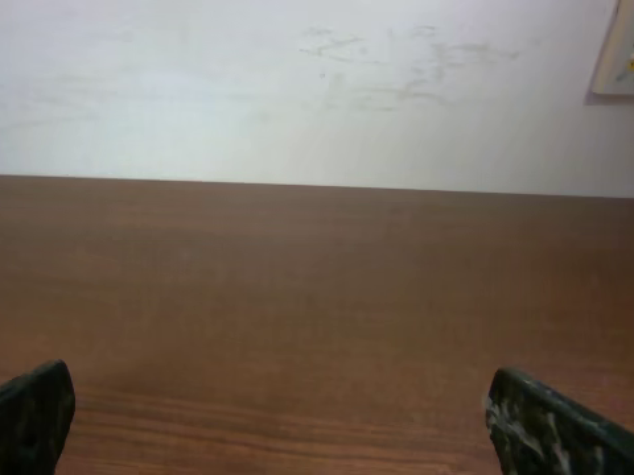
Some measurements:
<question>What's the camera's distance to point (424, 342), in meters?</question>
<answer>roughly 0.360m</answer>
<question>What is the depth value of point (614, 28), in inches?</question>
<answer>roughly 20.7in</answer>
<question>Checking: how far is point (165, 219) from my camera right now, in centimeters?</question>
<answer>roughly 52.7cm</answer>
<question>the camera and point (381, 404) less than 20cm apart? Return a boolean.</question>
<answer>false</answer>
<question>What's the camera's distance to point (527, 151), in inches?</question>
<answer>roughly 23.8in</answer>
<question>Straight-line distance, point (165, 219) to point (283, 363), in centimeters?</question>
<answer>roughly 28.3cm</answer>
